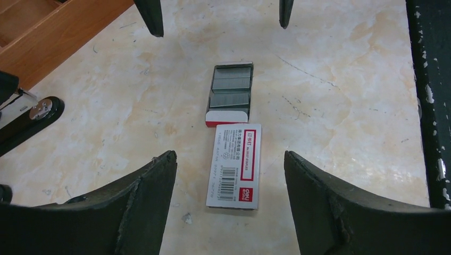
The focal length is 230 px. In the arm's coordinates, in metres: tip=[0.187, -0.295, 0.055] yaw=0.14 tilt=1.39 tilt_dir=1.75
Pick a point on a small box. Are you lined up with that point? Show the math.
Small box: at (232, 193)
Where the gripper would land if lowered vertically: (239, 172)
Offset right in the image ≈ -0.005 m
Offset up in the image ≈ -0.015 m
Image right, in the arm's axes = (cos(yaw), sin(yaw)) = (cos(0.14), sin(0.14)) = (0.990, 0.140)
Image up, in the arm's axes = (-sin(yaw), cos(yaw)) = (-0.140, 0.990)
Move = offset right · image right + offset up · image up = -0.005 · (0.990, 0.140) + (-0.015) · (-0.140, 0.990) = (-0.003, -0.016) m
Goal = tip + move = (0.187, -0.295) + (-0.003, -0.016) = (0.184, -0.311) m
Distance to move = √((-0.003)² + (-0.016)²) = 0.016 m
Lined up (within 0.02 m)? 0.016 < 0.02, so yes
